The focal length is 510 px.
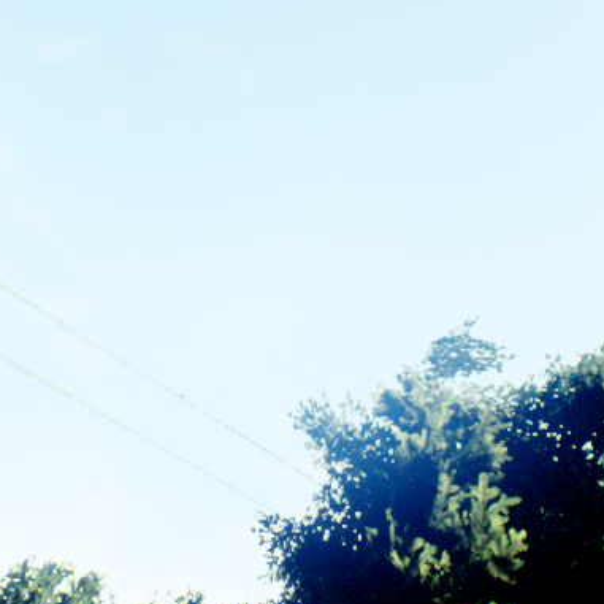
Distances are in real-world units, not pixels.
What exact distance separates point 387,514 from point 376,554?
0.56 metres

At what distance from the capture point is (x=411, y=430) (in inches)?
370

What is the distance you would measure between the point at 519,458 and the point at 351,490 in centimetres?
410

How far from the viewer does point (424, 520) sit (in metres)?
8.68

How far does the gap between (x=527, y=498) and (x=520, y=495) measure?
0.51 feet

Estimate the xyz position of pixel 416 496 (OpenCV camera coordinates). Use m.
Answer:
(1.89, 3.33, 8.94)

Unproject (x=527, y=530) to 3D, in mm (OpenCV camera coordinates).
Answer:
(4494, 4638, 10866)

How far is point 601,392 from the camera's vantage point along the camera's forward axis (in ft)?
38.5

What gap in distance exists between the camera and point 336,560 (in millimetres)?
7780

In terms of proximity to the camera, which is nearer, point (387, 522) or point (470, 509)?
point (470, 509)

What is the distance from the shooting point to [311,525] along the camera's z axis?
41.0 feet

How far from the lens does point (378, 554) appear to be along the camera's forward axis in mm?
7430

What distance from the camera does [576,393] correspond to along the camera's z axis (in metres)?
11.3

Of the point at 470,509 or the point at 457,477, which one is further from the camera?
the point at 457,477

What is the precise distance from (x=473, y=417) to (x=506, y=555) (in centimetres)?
647

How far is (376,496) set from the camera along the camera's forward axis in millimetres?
8300

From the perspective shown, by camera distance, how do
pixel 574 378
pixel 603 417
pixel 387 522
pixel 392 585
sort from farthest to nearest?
pixel 574 378 → pixel 603 417 → pixel 387 522 → pixel 392 585

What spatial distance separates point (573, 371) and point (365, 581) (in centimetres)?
652

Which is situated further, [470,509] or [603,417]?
[603,417]

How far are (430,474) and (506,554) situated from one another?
1466 millimetres

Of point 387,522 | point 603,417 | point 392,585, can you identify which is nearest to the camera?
point 392,585

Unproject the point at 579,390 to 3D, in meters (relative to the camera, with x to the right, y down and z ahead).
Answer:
(5.73, 1.86, 11.31)

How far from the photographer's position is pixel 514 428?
36.9 ft
